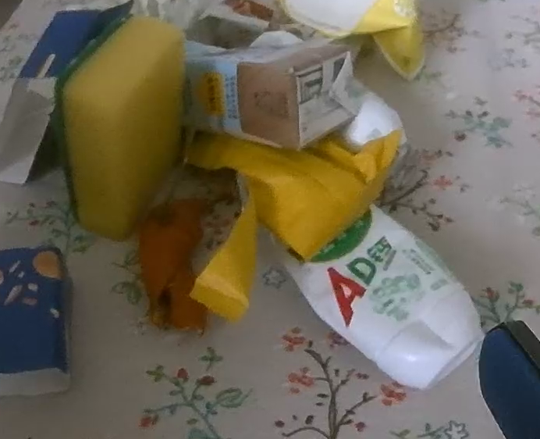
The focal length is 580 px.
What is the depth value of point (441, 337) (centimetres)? 20.1 cm
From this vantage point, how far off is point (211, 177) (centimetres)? 28.4 cm
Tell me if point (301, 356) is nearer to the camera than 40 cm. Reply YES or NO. YES
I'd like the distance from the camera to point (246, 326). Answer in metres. 0.235 m
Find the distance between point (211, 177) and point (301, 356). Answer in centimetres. 10.3 cm
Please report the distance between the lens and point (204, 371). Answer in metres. 0.220 m
